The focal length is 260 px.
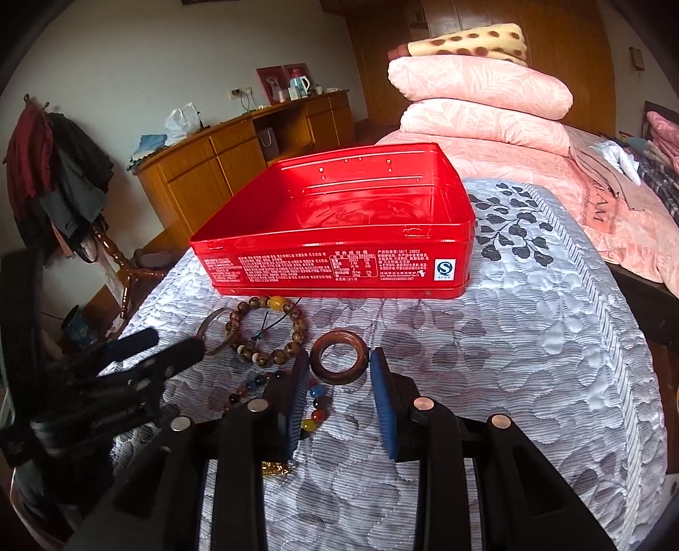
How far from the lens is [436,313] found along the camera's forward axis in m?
0.189

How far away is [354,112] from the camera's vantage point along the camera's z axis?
3146 mm

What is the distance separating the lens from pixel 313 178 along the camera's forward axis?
375mm

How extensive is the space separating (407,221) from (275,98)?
2.624 m

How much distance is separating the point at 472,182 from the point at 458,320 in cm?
26.9

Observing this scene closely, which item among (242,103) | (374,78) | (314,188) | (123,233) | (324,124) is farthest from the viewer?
(374,78)

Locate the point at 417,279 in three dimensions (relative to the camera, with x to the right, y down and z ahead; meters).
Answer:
(0.058, -0.007, 0.187)

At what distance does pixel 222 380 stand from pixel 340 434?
101 millimetres

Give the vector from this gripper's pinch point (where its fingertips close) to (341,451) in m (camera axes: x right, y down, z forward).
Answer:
(0.000, 0.057, 0.000)

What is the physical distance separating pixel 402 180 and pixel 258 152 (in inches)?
65.31

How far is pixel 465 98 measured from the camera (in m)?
0.616

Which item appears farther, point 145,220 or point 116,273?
point 145,220

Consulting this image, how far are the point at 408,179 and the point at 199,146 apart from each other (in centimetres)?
148.7

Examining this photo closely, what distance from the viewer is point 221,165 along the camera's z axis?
1420 millimetres

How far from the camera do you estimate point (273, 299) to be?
0.723ft

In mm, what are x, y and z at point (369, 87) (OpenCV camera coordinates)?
(453, -3027, 3052)

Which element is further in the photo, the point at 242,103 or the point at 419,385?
the point at 242,103

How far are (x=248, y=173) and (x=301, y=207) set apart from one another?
5.004ft

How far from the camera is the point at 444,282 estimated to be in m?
0.184

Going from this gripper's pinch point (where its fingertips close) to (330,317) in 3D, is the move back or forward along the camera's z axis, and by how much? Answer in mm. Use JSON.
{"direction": "forward", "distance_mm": 78}

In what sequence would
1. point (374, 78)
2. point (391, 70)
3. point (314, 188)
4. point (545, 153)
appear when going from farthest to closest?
point (374, 78)
point (391, 70)
point (545, 153)
point (314, 188)

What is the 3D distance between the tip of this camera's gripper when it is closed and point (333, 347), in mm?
58

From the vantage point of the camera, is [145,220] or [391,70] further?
[145,220]

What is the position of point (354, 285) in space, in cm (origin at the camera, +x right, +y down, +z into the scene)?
(1.1, -0.3, 20.5)

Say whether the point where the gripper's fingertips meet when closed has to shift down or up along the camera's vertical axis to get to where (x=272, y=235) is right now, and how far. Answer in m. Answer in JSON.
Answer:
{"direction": "up", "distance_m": 0.076}

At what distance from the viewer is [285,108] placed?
1691 mm

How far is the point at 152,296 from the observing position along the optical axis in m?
0.290
